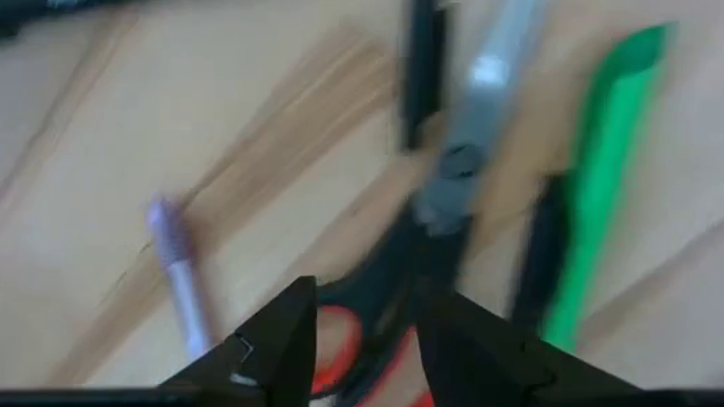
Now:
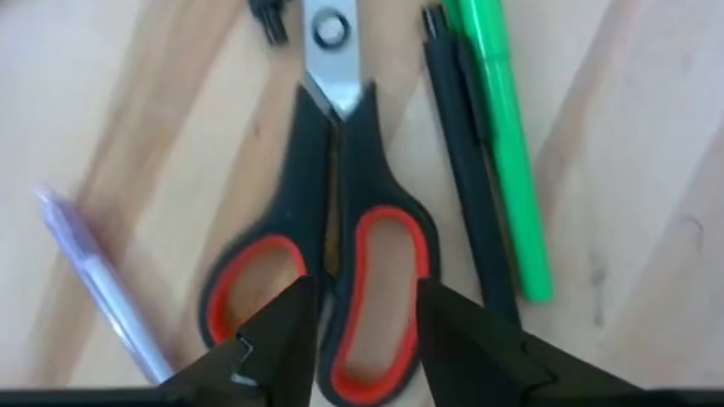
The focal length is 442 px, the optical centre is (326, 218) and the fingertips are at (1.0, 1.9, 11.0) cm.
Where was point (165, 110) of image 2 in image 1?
[289, 154]
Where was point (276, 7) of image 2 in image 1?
[418, 121]
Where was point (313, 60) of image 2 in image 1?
[432, 181]
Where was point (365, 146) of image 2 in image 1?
[442, 264]
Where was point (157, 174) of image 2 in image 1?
[257, 210]
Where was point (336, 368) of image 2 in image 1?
out of view
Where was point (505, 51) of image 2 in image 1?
[601, 239]
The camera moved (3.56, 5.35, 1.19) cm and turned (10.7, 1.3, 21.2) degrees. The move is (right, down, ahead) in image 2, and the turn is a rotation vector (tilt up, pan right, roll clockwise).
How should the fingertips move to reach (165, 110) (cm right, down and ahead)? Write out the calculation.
Match in image 1: (289, 154)
Lens distortion: small
Without the rotation = (289, 154) rotated by (-10.7, -1.3, -21.2) degrees = (274, 255)
Shift in y = 255 - 110 = 145 px
Pixels from centre = 255 - 218 = 37 px
Depth = (focal length × move down - pixels from centre × move ahead) / shift = (442 × 5.35 - 37 × 1.19) / 145 = (2364.7 - 44.03) / 145 = 2320.67 / 145 = 16.0 cm
Right of the camera = (x - centre x) × depth / focal length = (165 - 326) × 16.0 / 442 = -5.8 cm
Down from the camera = (y - centre y) × depth / focal length = (110 - 218) × 16.0 / 442 = -3.9 cm
Offset = (right, down, depth) - fingertips = (-5.8, -3.9, 16.0) - (1.0, 1.9, 11.0) = (-6.8, -5.8, 5.0) cm
If I closed now, would that point be between the fingertips? no
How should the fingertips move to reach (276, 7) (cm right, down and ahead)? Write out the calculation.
Match in image 1: (418, 121)
Lens distortion: small
Without the rotation = (418, 121) rotated by (-10.7, -1.3, -21.2) degrees = (380, 180)
Shift in y = 180 - 7 = 173 px
Pixels from centre = 180 - 218 = -38 px
Depth = (focal length × move down - pixels from centre × move ahead) / shift = (442 × 5.35 - (-38) × 1.19) / 173 = (2364.7 - (-45.22)) / 173 = 2409.92 / 173 = 13.9 cm
Right of the camera = (x - centre x) × depth / focal length = (276 - 326) × 13.9 / 442 = -1.6 cm
Down from the camera = (y - centre y) × depth / focal length = (7 - 218) × 13.9 / 442 = -6.6 cm
Offset = (right, down, depth) - fingertips = (-1.6, -6.6, 13.9) - (1.0, 1.9, 11.0) = (-2.6, -8.5, 2.9) cm
If I closed now, would that point be between the fingertips? no
